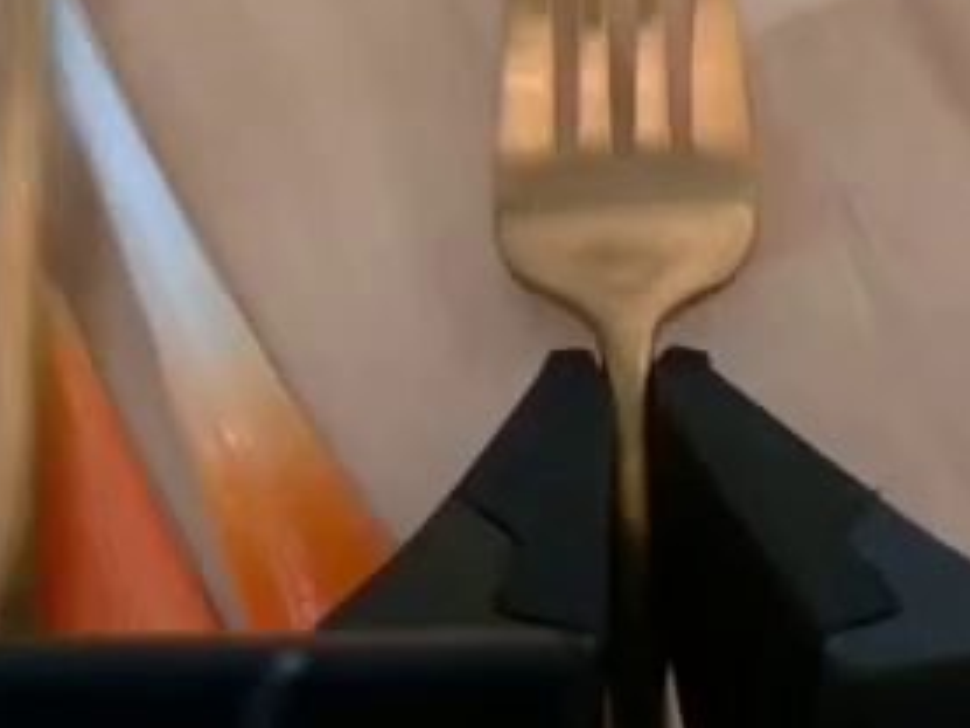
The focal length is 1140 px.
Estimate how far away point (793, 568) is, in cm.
6.7
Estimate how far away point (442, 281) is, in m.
0.129
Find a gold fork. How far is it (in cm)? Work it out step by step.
Location: (621, 211)
Opposite edges: (516, 274), (730, 274)
Apparent size = 730 − 516 = 214 px
Real size ≈ 2.3 cm
Depth = focal length × real size ÷ apparent size = 1140 × 2.3 ÷ 214 = 12.3 cm
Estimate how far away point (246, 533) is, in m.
0.118
